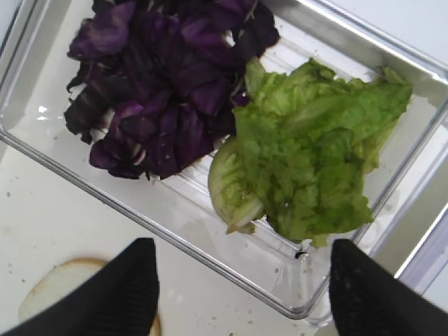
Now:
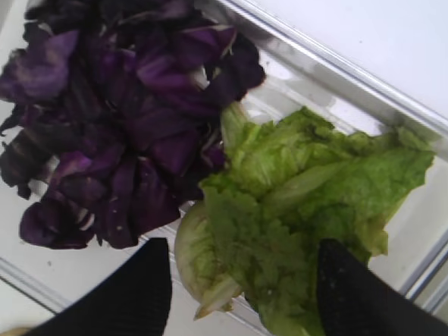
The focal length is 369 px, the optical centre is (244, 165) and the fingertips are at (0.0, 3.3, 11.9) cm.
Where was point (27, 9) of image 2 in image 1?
out of view
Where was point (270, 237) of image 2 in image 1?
[286, 154]
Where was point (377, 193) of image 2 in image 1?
[370, 119]
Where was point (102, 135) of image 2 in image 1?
[154, 82]
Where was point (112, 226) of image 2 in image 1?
[161, 156]
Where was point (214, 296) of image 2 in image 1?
[242, 216]
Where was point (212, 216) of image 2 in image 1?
[241, 138]
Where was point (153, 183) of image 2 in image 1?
[193, 120]
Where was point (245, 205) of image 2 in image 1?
[267, 127]
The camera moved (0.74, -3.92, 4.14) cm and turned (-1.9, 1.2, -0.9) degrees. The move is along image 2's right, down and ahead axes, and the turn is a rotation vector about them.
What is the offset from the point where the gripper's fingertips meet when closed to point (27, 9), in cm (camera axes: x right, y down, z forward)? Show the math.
Match in image 1: out of view, so can't triangulate
Depth: about 15.0 cm
Right of the camera = (x - centre x) * depth / focal length = (27 - 244) * 15.0 / 369 = -8.8 cm
Down from the camera = (y - centre y) * depth / focal length = (9 - 165) * 15.0 / 369 = -6.3 cm
From the fingertips = (right, down, depth) - fingertips = (-8.8, -6.3, 15.0) - (0.0, 3.3, 11.9) = (-8.8, -9.6, 3.1) cm
Would closing now pinch that exact spot? no
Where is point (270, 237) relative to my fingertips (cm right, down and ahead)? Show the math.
Match in image 1: (286, 154)
Lens distortion: small
Without the rotation = (286, 154) rotated by (1.9, -1.2, 0.9) degrees = (279, 142)
Disparity in y = 142 - 237 = -95 px
Pixels from centre = 142 - 165 = -23 px
Depth = (focal length * move down - pixels from centre * move ahead) / disparity = (369 * (-3.92) - (-23) * 4.14) / (-95) = (-1446.48 - (-95.22)) / (-95) = -1351.26 / (-95) = 14.2 cm
Right of the camera = (x - centre x) * depth / focal length = (270 - 244) * 14.2 / 369 = 1.0 cm
Down from the camera = (y - centre y) * depth / focal length = (237 - 165) * 14.2 / 369 = 2.8 cm
From the fingertips = (right, down, depth) - fingertips = (1.0, 2.8, 14.2) - (0.0, 3.3, 11.9) = (1.0, -0.5, 2.3) cm
Would closing now pinch that exact spot? no
